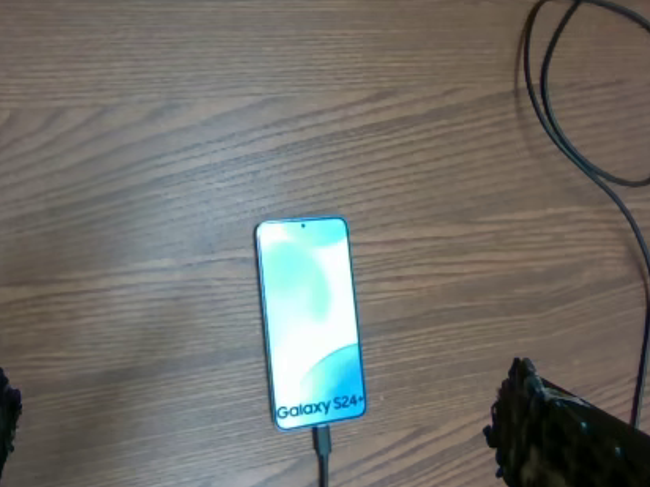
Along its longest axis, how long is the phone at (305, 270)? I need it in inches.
Roughly 6.2in at its longest.

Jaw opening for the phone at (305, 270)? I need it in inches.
That'd be about 3.0in.

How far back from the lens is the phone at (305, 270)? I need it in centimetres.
I'd say 39.8cm.

